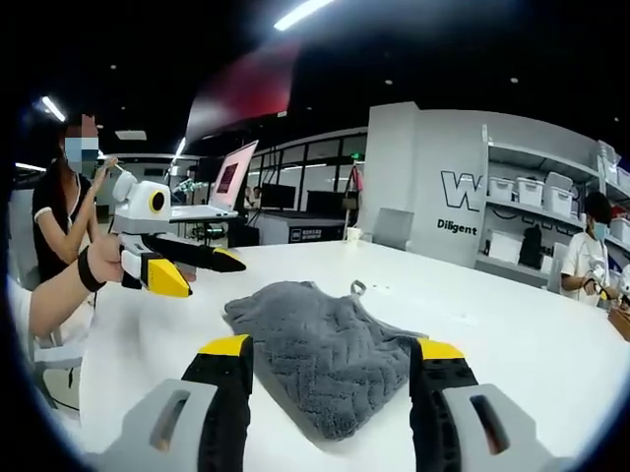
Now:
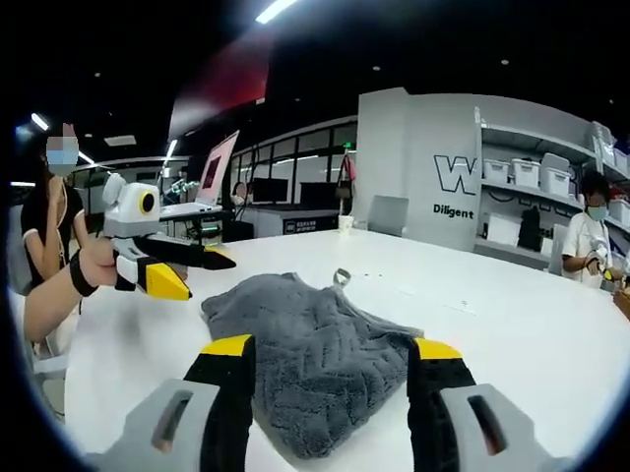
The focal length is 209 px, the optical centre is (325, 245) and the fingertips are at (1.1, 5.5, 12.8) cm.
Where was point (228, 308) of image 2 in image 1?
[256, 311]
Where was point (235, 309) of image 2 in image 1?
[264, 312]
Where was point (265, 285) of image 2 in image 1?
[288, 292]
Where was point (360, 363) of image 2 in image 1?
[377, 360]
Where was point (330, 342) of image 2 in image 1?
[352, 342]
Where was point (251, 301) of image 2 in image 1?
[280, 305]
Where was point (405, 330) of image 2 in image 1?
[413, 334]
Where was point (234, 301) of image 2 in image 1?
[262, 305]
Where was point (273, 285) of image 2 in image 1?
[295, 292]
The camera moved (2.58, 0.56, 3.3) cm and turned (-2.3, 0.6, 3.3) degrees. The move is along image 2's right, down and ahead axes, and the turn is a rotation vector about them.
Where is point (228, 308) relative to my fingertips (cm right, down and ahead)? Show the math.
Match in image 1: (256, 311)
Lens distortion: too large to triangulate
Depth ≈ 20.7 cm
Right of the camera ≈ -10.7 cm
Down from the camera ≈ 7.0 cm
From the fingertips = (right, down, depth) − fingertips = (-10.7, 7.0, 20.7) − (1.1, 5.5, 12.8) = (-11.8, 1.5, 7.9) cm
Between the fingers? no
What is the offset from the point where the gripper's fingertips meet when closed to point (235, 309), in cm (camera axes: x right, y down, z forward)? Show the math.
Match in image 1: (264, 312)
Lens distortion: too large to triangulate
Depth ≈ 20.2 cm
Right of the camera ≈ -9.6 cm
Down from the camera ≈ 6.9 cm
From the fingertips = (right, down, depth) − fingertips = (-9.6, 6.9, 20.2) − (1.1, 5.5, 12.8) = (-10.7, 1.4, 7.4) cm
Between the fingers? no
